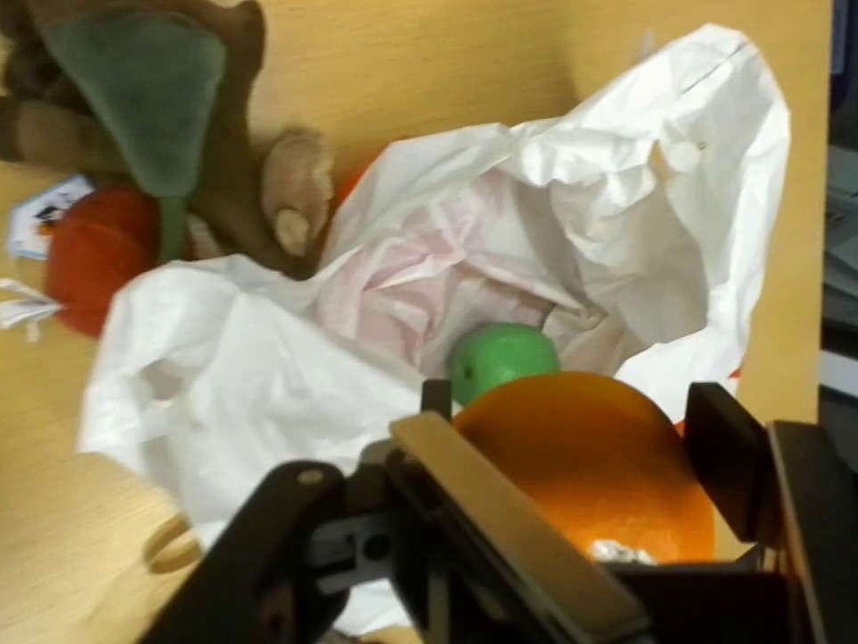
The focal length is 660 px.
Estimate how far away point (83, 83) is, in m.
0.277
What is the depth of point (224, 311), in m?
0.261
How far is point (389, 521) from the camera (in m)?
0.113
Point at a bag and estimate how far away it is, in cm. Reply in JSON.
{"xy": [575, 224], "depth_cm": 45.5}
